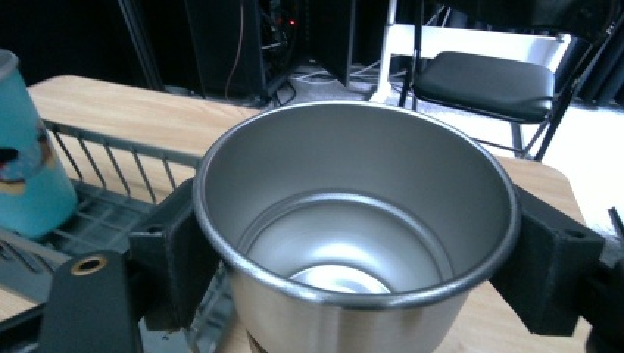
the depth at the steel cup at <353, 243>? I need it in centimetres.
Estimated at 13.2 cm.
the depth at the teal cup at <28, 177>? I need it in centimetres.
Estimated at 20.6 cm.
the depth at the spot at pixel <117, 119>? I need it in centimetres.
Estimated at 45.6 cm.
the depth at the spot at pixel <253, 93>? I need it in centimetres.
Estimated at 168.4 cm.
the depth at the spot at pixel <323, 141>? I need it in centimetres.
Estimated at 11.6 cm.
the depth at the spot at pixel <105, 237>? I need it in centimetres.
Estimated at 23.5 cm.
